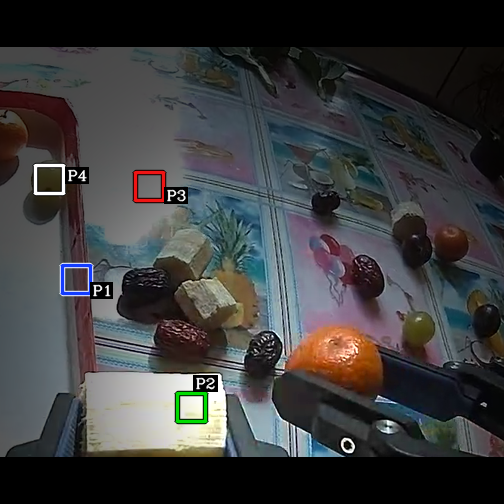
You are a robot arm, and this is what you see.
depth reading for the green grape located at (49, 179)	25.8 centimetres
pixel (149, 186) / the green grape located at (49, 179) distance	7.7 centimetres
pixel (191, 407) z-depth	10.3 centimetres
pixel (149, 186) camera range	31.5 centimetres
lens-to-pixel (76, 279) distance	22.4 centimetres
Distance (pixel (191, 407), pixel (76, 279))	14.5 centimetres
